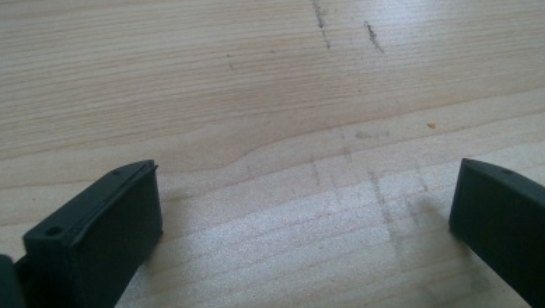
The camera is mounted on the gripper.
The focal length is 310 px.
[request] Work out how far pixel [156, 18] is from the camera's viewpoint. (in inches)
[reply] ~5.6 inches.
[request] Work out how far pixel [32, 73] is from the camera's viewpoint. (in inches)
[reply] ~5.0 inches.
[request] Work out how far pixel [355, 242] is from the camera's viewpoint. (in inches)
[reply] ~3.7 inches.
